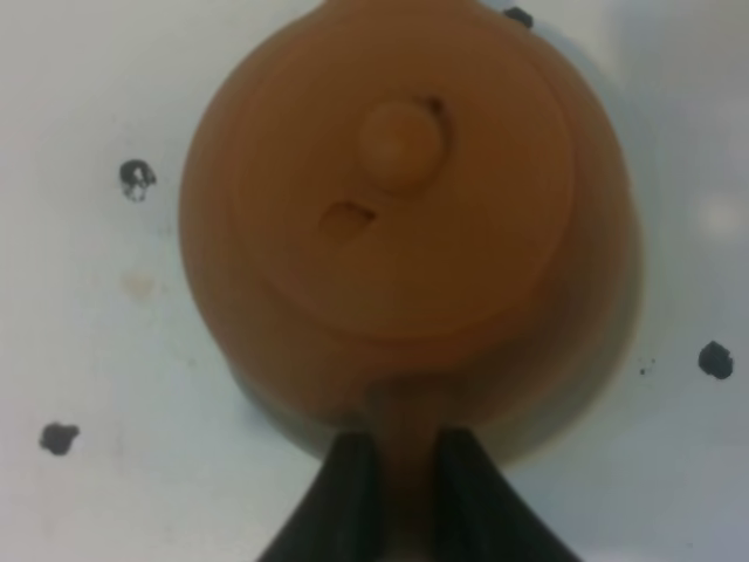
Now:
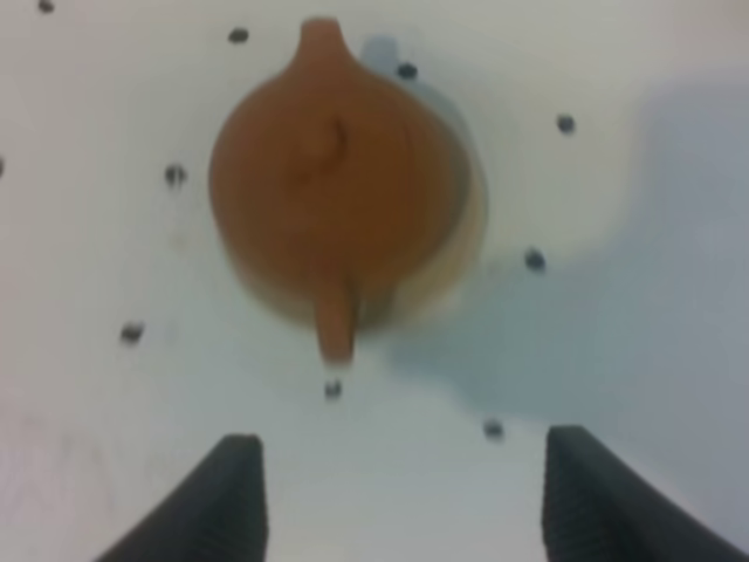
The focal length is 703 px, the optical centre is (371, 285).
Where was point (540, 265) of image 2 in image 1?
[725, 370]
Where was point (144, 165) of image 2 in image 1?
[86, 162]
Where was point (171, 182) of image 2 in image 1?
[129, 187]
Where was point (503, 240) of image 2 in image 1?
[669, 325]
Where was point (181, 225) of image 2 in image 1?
[143, 265]
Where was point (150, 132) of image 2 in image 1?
[97, 108]
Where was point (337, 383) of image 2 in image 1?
hidden
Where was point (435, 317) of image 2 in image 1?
[550, 447]
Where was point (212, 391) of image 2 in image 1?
[182, 543]
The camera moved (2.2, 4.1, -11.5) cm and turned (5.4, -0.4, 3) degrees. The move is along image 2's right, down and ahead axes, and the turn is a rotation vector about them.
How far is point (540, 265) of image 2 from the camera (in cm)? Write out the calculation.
Match in image 1: (725, 370)
Lens distortion: small
Corrected for the turn = (725, 370) rotated by (-5.4, 0.4, -3) degrees = (742, 419)
Disparity in x = 742 - 540 = 202 px
Pixels from centre = 742 - 371 = 371 px
Depth = (focal length * move right - pixels from centre * move ahead) / disparity = (703 * 2.2 - 371 * (-11.5)) / 202 = (1546.6 - (-4266.5)) / 202 = 5813.1 / 202 = 28.8 cm
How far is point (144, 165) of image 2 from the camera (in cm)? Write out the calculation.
Match in image 1: (86, 162)
Lens distortion: small
Corrected for the turn = (86, 162) rotated by (-5.4, 0.4, -3) degrees = (91, 244)
Disparity in y = 244 - 165 = 79 px
Pixels from centre = 244 - 285 = -41 px
Depth = (focal length * move down - pixels from centre * move ahead) / disparity = (703 * 4.1 - (-41) * (-11.5)) / 79 = (2882.3 - 471.5) / 79 = 2410.8 / 79 = 30.5 cm
